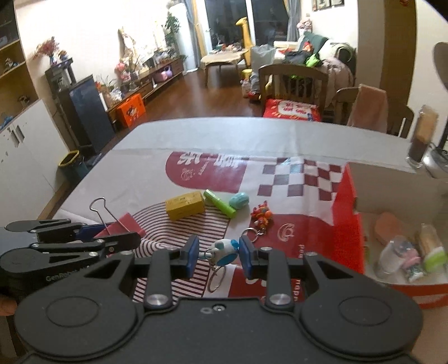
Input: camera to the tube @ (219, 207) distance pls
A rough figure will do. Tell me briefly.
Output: It's roughly 39 centimetres from the lens.
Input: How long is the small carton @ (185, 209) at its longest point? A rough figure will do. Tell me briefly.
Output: Around 7 centimetres long.
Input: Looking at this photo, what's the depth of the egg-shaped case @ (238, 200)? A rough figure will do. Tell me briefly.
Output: Roughly 38 centimetres.
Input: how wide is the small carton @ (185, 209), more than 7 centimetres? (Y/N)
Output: N
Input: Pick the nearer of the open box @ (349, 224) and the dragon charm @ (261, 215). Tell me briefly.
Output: The open box is nearer the lens.
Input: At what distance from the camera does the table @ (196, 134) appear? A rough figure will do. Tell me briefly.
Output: Roughly 61 centimetres from the viewpoint.
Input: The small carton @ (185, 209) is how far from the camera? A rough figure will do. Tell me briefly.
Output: That's 38 centimetres.
